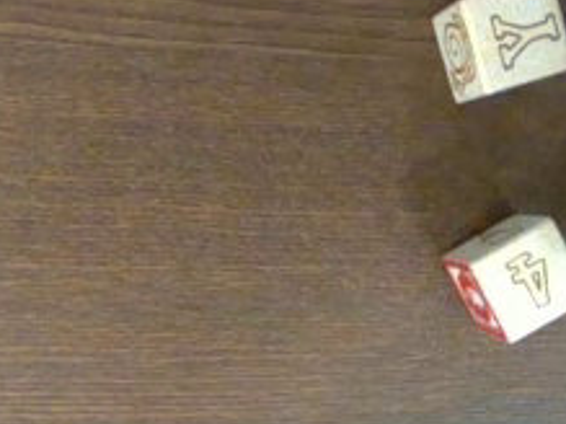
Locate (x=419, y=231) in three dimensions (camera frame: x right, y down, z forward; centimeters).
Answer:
(4.7, 0.7, 29.4)

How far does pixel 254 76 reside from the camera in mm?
286

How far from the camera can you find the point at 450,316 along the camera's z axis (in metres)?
0.295

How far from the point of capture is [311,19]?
0.288 m

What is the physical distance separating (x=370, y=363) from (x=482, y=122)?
9.1 centimetres

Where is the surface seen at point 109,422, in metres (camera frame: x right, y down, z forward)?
(-0.060, 0.072, 0.282)

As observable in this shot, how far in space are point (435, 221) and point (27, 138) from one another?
0.142 meters

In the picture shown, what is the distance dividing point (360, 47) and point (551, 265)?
9.5cm

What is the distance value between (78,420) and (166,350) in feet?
0.126

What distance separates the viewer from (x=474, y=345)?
0.297 m

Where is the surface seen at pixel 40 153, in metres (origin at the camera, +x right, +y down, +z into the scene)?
(-0.081, -0.019, 0.278)

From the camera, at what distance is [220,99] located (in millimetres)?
285

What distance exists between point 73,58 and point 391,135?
11.0cm

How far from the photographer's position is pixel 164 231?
28.3 centimetres

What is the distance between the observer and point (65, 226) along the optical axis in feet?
0.916

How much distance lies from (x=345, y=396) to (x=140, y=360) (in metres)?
0.072

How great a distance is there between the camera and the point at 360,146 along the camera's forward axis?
291 millimetres

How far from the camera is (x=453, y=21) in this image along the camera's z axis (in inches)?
10.72
